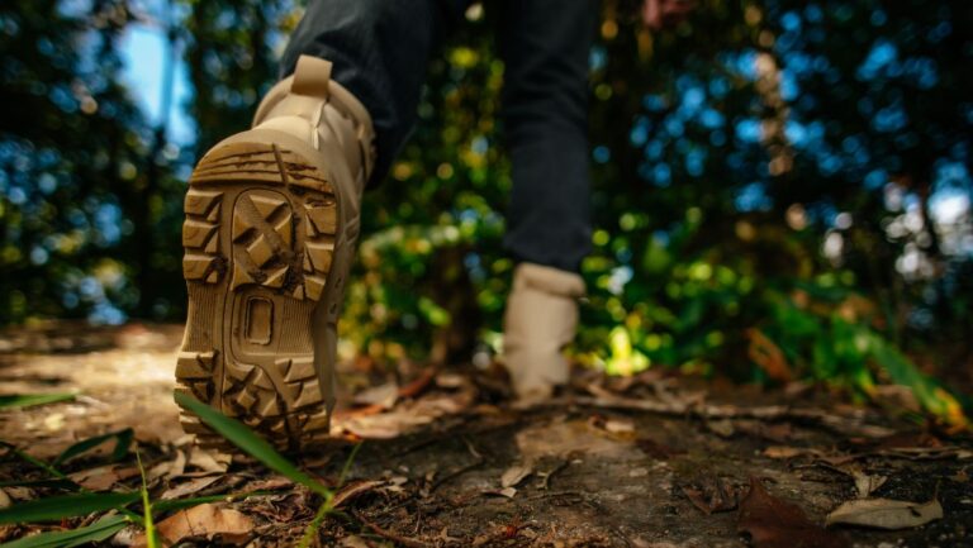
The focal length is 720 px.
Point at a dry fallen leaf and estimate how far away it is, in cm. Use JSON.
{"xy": [886, 513], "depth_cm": 47.5}
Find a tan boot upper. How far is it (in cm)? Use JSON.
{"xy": [540, 328], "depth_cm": 89.2}
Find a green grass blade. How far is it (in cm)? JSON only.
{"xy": [250, 443], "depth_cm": 44.7}
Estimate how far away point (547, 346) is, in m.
0.891
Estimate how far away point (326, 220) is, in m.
0.569
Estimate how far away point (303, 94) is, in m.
0.641
